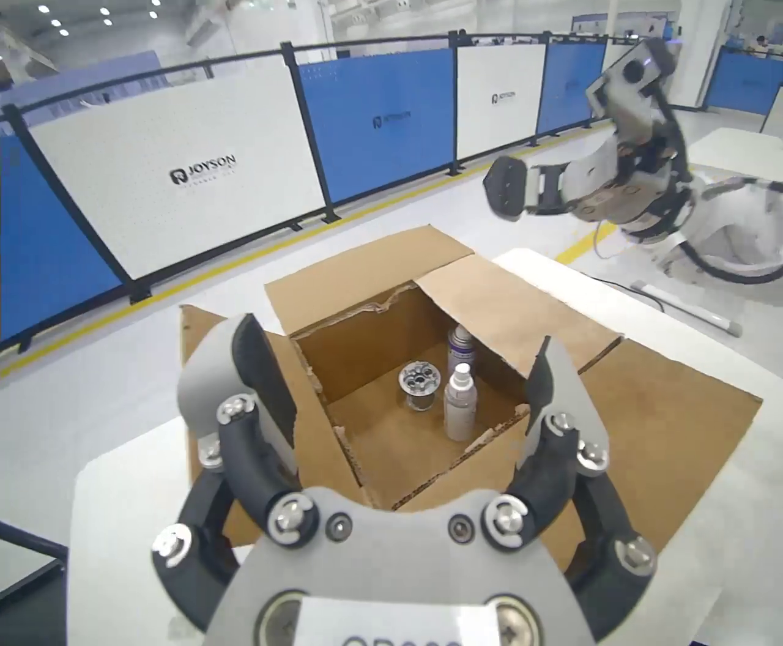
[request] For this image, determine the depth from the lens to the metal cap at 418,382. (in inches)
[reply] ~16.4 inches
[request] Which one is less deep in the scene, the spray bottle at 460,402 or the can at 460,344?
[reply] The spray bottle
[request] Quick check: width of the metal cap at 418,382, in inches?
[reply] ~2.3 inches
